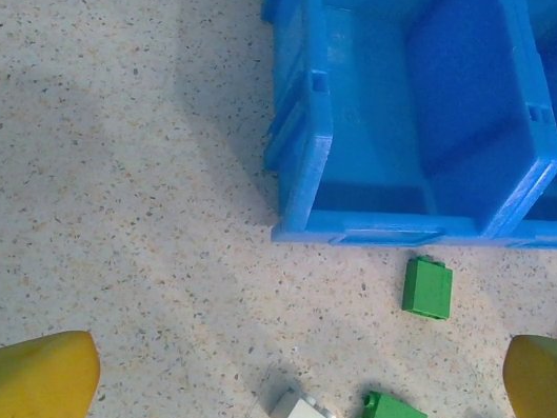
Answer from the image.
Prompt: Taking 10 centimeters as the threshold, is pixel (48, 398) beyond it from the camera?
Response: No

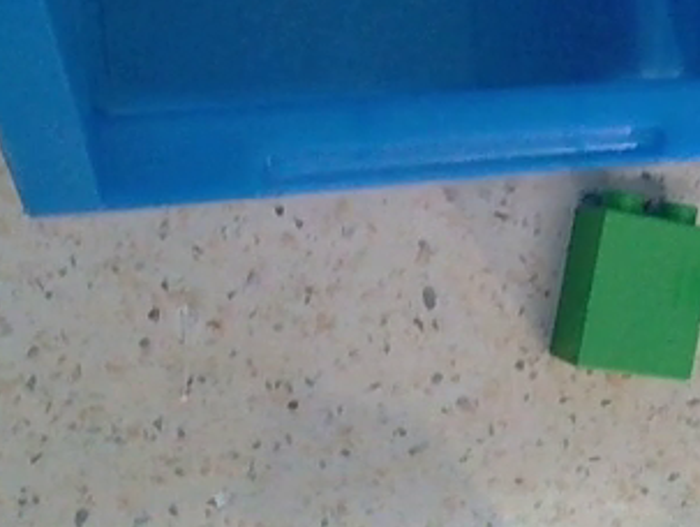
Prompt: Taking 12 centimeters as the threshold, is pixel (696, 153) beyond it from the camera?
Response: Yes

